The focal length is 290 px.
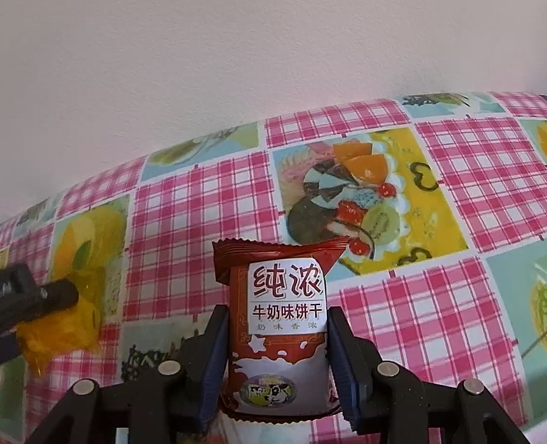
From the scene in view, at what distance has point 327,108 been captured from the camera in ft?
0.837

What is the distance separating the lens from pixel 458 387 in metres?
0.061

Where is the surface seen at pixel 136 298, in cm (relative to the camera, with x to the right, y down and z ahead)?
(-10.1, 5.5, 19.5)

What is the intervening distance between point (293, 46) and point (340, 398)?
9.60 inches

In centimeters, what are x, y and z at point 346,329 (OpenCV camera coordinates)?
(2.5, 3.7, 9.5)

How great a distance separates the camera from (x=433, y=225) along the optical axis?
6.90 inches

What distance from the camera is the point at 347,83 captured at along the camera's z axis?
0.790 ft

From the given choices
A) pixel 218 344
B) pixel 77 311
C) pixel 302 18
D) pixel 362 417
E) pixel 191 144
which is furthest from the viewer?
pixel 191 144

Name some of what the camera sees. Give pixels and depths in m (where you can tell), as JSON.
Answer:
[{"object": "white wall", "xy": [270, 43], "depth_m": 0.211}, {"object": "yellow packet", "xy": [64, 329]}]

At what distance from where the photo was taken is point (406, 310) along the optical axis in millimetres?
150

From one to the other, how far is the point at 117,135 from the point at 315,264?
0.250m

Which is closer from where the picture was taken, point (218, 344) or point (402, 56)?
point (218, 344)

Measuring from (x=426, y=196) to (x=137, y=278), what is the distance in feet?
0.725

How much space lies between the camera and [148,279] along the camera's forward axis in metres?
0.202

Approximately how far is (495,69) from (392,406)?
340mm

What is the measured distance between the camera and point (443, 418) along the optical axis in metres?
0.058

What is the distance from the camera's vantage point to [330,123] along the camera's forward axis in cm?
24.0

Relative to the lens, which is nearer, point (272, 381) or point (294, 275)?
point (272, 381)
